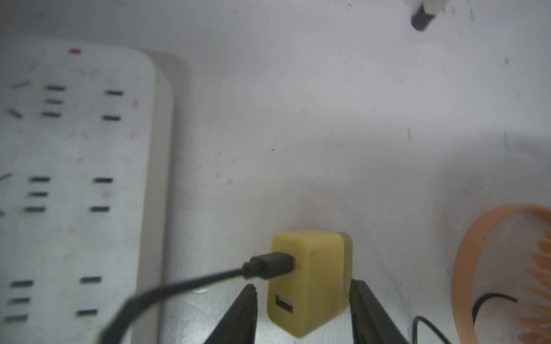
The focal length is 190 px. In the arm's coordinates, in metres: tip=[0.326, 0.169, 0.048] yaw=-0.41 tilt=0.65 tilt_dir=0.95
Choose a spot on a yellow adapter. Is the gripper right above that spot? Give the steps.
Yellow adapter: at (310, 268)
Going straight down, the gripper lands at: (291, 287)
Gap right in the picture ≈ 0.009 m
Gap up in the picture ≈ 0.008 m
Picture right, in the arm's axes = (cos(yaw), sin(yaw)) = (cos(-0.41), sin(-0.41)) = (0.917, -0.399)
Picture up, in the arm's axes = (-sin(yaw), cos(yaw)) = (0.399, 0.917)
Move = gap right * picture right + gap up * picture up = 0.009 * (0.917, -0.399) + 0.008 * (0.399, 0.917) = (0.011, 0.004) m
New position = tip + move = (0.326, 0.169) + (0.011, 0.004) = (0.337, 0.173) m
Length of the move = sqrt(0.011^2 + 0.004^2) = 0.012 m
Lined up (within 0.02 m)? 0.012 < 0.02, so yes
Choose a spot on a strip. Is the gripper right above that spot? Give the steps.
Strip: at (74, 179)
Going straight down, the gripper lands at: (291, 287)
Gap right in the picture ≈ -0.103 m
Gap up in the picture ≈ 0.048 m
Picture right, in the arm's axes = (cos(yaw), sin(yaw)) = (cos(-0.41), sin(-0.41)) = (0.917, -0.399)
Picture up, in the arm's axes = (-sin(yaw), cos(yaw)) = (0.399, 0.917)
Move = gap right * picture right + gap up * picture up = -0.103 * (0.917, -0.399) + 0.048 * (0.399, 0.917) = (-0.075, 0.085) m
New position = tip + move = (0.326, 0.169) + (-0.075, 0.085) = (0.251, 0.254) m
Length of the move = sqrt((-0.075)^2 + 0.085^2) = 0.113 m
Lined up (within 0.02 m)? 0.113 >= 0.02, so no
